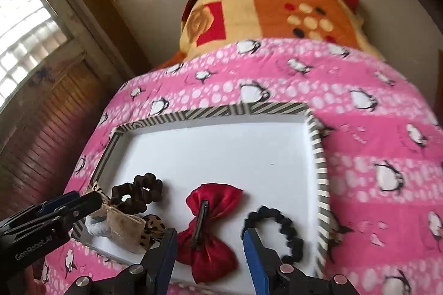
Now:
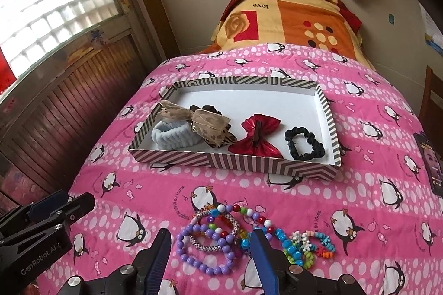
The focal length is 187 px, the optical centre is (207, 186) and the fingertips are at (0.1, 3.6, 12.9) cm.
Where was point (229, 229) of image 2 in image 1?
out of view
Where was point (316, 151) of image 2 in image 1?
[291, 252]
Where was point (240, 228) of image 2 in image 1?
out of view
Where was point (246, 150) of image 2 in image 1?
[184, 254]
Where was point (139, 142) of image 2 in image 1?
[80, 231]
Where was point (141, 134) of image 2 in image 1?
[80, 224]
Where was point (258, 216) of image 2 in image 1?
out of view
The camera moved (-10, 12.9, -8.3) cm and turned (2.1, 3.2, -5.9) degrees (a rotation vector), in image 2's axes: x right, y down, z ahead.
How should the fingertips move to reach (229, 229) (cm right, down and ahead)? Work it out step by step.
Same point in image 1: out of view, so can't triangulate
Depth by eye ≈ 21.8 cm
Right of the camera ≈ 2.7 cm
Down from the camera ≈ 5.1 cm
From the fingertips = (right, down, depth) − fingertips = (2.7, 5.1, 21.8) − (0.1, 3.6, 12.9) = (2.6, 1.5, 8.9) cm
Between the fingers? no
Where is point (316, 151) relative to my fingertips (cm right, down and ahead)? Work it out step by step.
Same point in image 1: (291, 252)
Lens distortion: too large to triangulate
Depth by eye ≈ 23.9 cm
Right of the camera ≈ 16.2 cm
Down from the camera ≈ -5.2 cm
From the fingertips = (right, down, depth) − fingertips = (16.2, -5.2, 23.9) − (0.1, 3.6, 12.9) = (16.1, -8.8, 11.0) cm
Between the fingers? no
